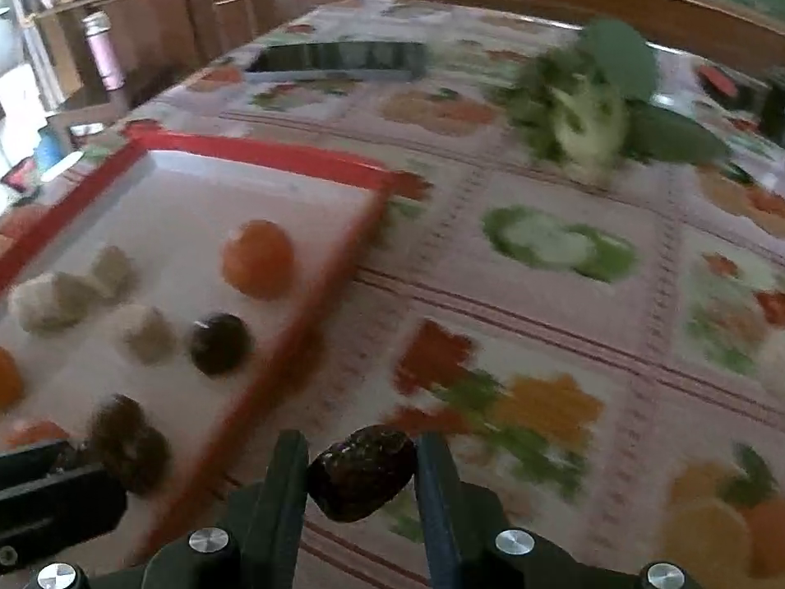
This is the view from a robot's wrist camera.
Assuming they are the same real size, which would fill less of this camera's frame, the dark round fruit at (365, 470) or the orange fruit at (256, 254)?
the orange fruit

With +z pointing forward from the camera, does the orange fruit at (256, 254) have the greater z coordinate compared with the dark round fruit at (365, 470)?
yes

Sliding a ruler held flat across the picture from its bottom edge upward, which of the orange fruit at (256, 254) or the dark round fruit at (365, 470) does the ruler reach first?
the dark round fruit

